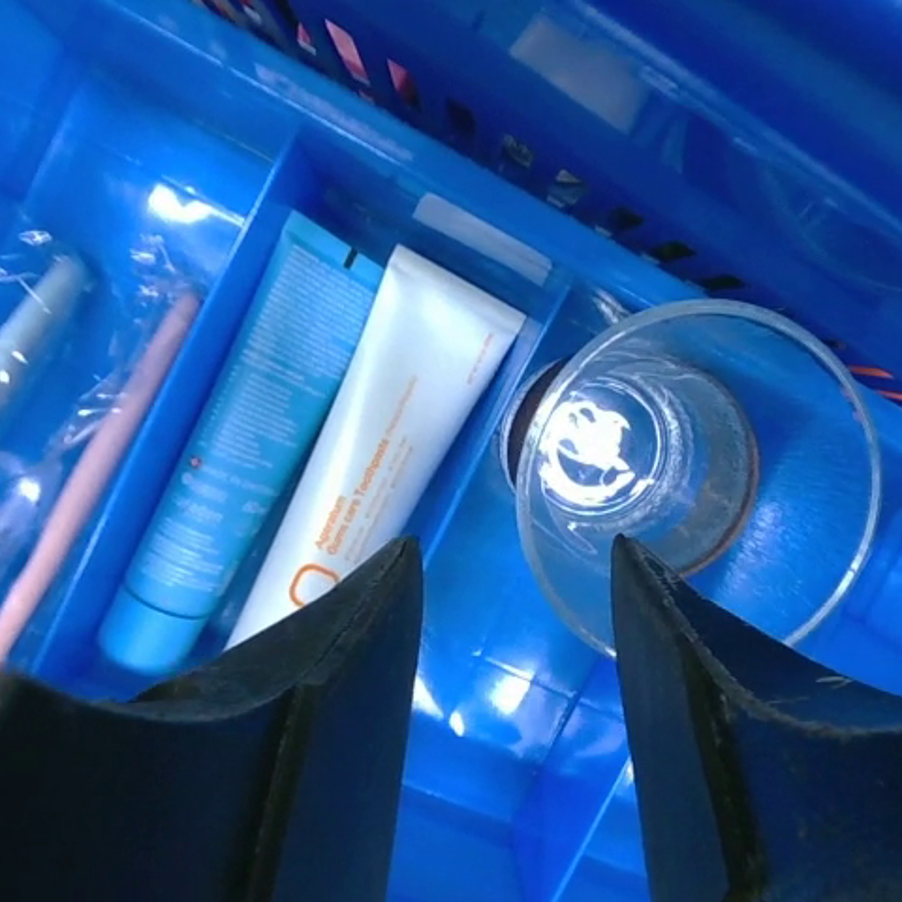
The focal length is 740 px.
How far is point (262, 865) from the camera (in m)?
0.063
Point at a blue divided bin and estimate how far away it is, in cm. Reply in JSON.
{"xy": [53, 111], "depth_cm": 22.5}
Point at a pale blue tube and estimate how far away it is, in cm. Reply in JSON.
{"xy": [292, 352], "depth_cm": 23.2}
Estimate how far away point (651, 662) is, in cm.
9.9
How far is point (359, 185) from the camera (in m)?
0.206
